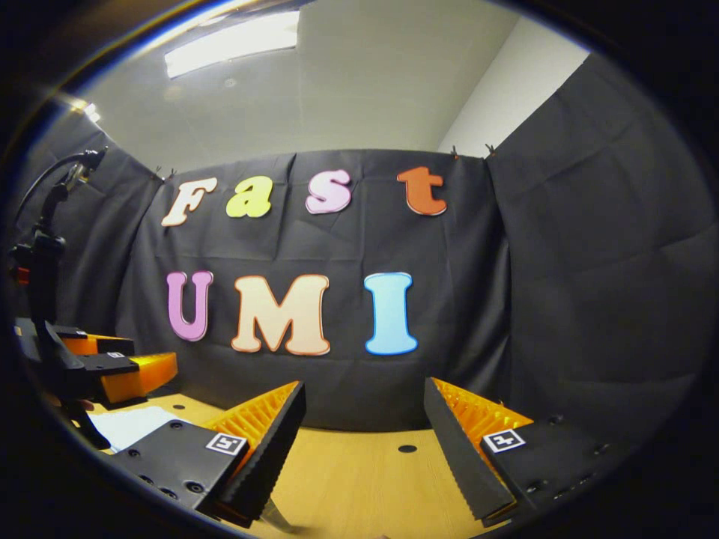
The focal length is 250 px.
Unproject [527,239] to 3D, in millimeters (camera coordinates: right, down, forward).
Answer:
(641, -138, 742)

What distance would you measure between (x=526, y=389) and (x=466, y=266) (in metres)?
0.567

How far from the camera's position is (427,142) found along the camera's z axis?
95.36 inches

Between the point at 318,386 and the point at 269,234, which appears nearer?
the point at 318,386

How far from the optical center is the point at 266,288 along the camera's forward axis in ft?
2.644

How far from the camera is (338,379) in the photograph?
0.693m

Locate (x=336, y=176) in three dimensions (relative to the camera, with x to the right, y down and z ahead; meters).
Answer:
(-0.106, -0.483, 1.010)

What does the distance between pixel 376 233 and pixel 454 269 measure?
32.6 centimetres

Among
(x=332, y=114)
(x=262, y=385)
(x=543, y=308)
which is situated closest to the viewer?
(x=543, y=308)

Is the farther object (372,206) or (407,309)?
(372,206)

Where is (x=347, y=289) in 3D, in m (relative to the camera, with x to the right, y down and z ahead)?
(-0.042, 0.077, 0.808)

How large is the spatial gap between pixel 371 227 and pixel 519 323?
2.293 feet

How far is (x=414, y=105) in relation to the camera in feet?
6.054

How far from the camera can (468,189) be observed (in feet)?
3.153

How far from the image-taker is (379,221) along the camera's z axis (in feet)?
2.990

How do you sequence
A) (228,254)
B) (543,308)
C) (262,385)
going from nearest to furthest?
1. (543,308)
2. (262,385)
3. (228,254)

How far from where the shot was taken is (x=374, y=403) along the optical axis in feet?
2.178

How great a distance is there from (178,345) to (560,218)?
5.023ft

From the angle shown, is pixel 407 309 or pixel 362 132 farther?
pixel 362 132

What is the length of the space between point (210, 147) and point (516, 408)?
12.534 feet

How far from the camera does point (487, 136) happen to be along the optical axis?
1363mm

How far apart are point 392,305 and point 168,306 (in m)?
0.938

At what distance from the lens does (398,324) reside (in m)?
0.748
